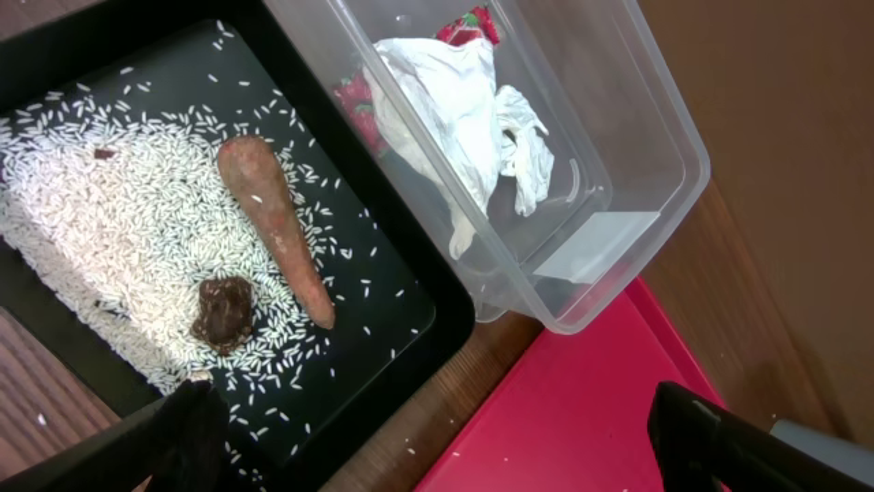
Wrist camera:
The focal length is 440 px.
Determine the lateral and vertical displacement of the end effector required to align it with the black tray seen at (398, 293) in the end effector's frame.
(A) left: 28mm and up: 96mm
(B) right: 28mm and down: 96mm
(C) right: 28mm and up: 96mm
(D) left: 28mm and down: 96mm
D

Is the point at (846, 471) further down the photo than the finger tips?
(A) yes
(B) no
A

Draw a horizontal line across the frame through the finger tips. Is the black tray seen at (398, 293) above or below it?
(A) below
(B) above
B

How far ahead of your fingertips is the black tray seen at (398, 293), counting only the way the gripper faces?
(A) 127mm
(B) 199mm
B

